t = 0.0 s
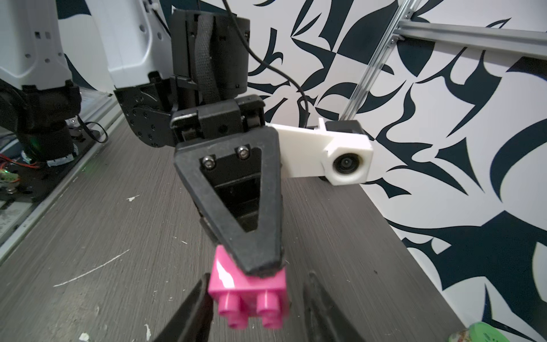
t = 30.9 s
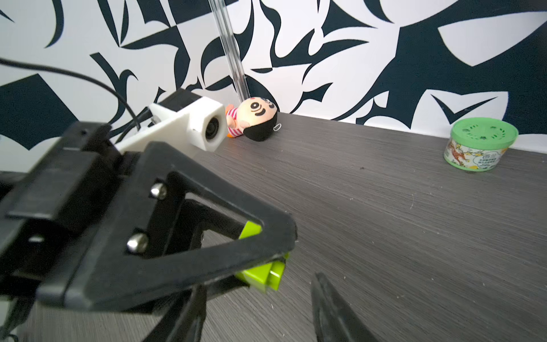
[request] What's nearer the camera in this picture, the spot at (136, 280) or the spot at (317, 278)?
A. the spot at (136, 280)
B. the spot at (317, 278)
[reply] A
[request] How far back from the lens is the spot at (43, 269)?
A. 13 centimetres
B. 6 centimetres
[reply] B
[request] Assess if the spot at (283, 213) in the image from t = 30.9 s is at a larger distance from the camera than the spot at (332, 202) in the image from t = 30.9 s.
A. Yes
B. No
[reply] B
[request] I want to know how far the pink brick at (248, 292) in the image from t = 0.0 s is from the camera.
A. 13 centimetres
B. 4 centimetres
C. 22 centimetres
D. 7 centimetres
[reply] D
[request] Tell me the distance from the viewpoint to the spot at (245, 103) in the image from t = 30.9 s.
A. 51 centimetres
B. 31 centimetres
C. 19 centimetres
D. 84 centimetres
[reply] A
